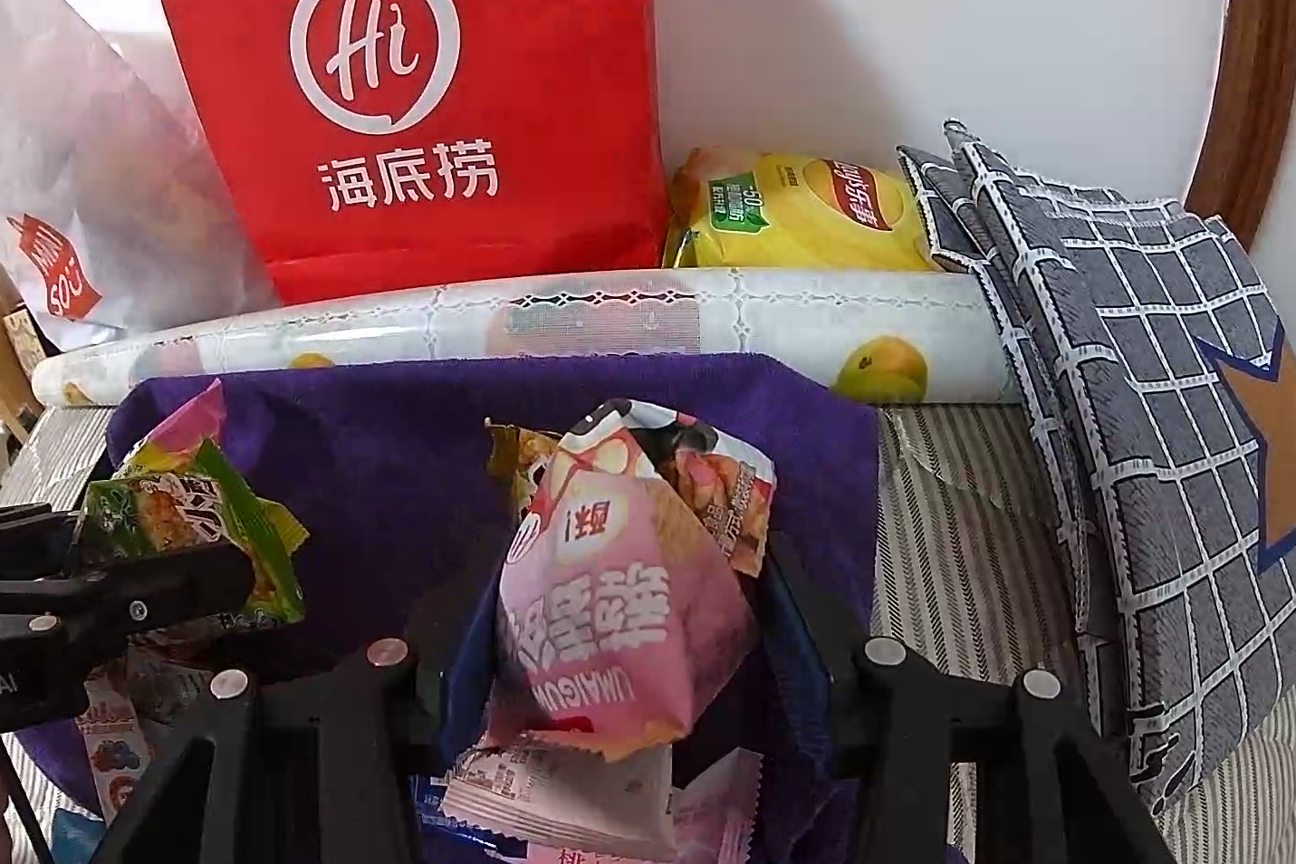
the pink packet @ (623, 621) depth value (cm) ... 8.0
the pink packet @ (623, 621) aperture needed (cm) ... 4.2
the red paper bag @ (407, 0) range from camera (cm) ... 16.0
